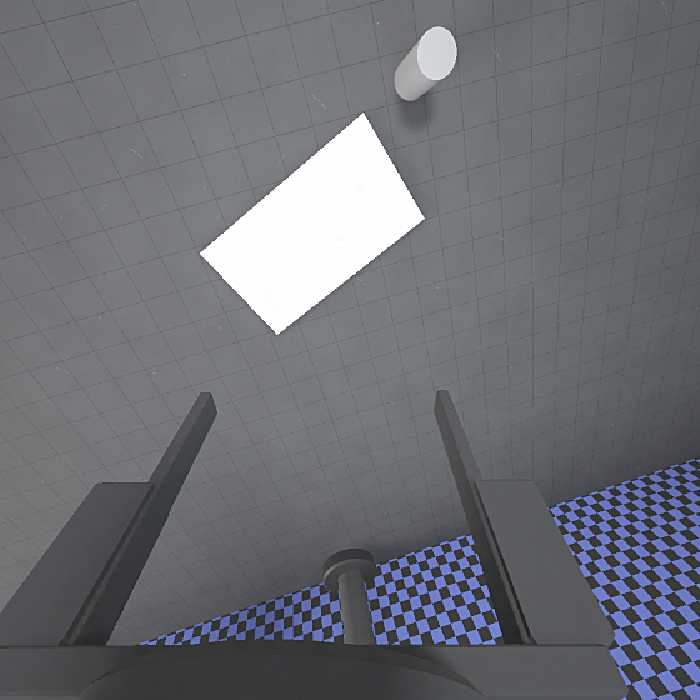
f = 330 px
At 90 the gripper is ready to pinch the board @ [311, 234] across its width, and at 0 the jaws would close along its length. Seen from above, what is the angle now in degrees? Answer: 36
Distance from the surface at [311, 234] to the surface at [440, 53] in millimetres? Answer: 167
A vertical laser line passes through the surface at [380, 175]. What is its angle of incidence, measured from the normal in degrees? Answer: 0
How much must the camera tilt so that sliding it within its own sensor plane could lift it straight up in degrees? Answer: 64
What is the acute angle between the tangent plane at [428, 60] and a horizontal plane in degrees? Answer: 0
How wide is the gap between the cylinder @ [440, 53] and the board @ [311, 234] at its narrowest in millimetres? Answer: 36
